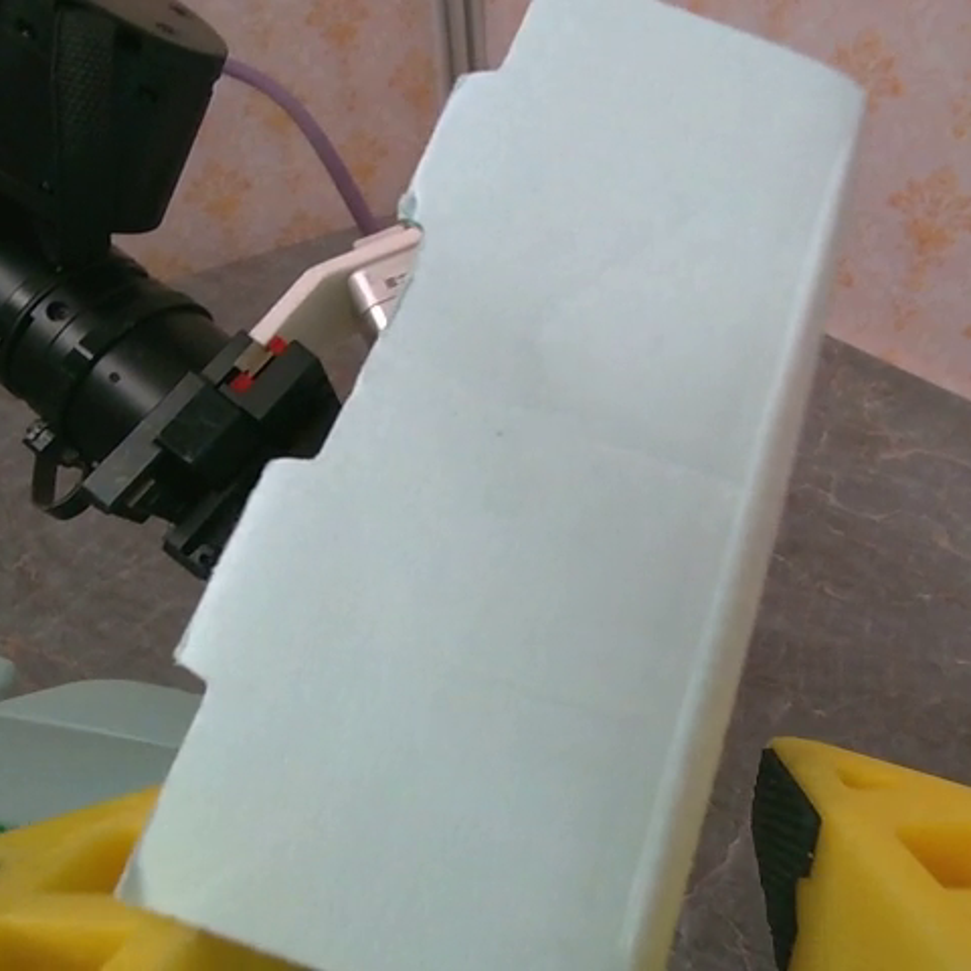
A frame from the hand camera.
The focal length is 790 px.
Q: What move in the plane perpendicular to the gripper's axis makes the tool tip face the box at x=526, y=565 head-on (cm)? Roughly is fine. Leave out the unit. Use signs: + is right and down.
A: 0, -4
